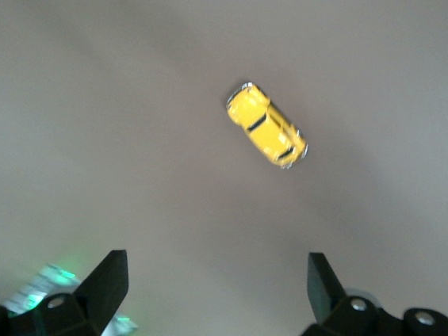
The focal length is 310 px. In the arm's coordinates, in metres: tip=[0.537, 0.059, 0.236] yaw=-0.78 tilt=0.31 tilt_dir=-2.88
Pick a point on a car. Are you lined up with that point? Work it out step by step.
Car: pixel (276, 137)
Going straight down, the gripper lands at: (256, 135)
Gap right in the picture ≈ 0.023 m
Gap up in the picture ≈ -0.003 m
Picture right, in the arm's axes = (cos(yaw), sin(yaw)) = (cos(-0.78), sin(-0.78)) = (0.711, -0.703)
Picture up, in the arm's axes = (-sin(yaw), cos(yaw)) = (0.703, 0.711)
Move = gap right * picture right + gap up * picture up = 0.023 * (0.711, -0.703) + (-0.003) * (0.703, 0.711) = (0.014, -0.018) m
New position = tip + move = (0.537, 0.059) + (0.014, -0.018) = (0.551, 0.041) m
Distance to move = sqrt(0.014^2 + (-0.018)^2) = 0.023 m
Lined up (within 0.02 m)? 0.023 >= 0.02, so no
